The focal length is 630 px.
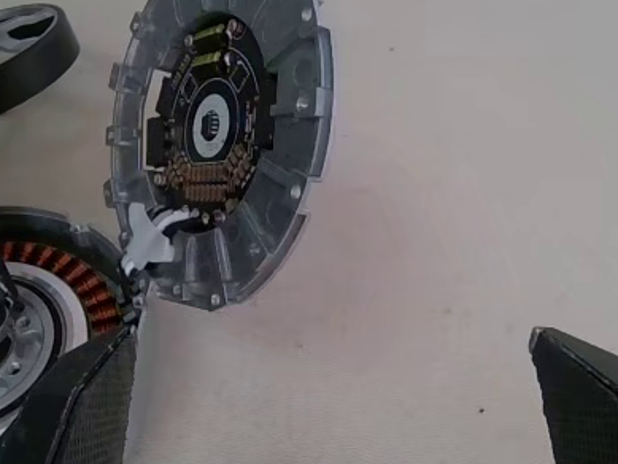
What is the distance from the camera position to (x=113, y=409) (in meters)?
0.08

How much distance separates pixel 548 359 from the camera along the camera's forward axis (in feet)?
0.30

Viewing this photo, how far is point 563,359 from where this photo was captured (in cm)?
8.6

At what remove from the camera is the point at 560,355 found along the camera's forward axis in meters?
0.09

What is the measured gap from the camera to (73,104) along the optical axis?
14.9 cm

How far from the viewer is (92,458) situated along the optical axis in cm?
7.1

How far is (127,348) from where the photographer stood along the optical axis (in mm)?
95

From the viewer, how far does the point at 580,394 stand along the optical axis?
0.08 meters

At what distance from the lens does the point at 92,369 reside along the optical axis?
76mm
